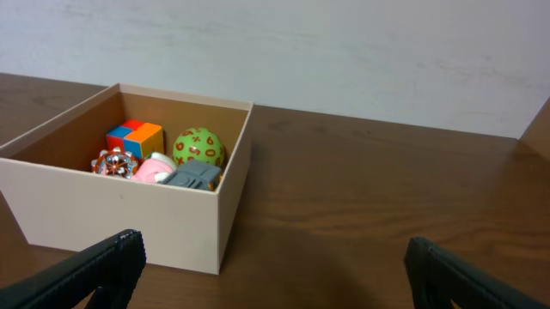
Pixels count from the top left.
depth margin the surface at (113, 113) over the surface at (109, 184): 15.3 cm
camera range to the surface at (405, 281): 27.5 cm
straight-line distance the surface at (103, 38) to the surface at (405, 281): 64.0 cm
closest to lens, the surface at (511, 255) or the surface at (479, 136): the surface at (511, 255)
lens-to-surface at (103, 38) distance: 54.1 cm
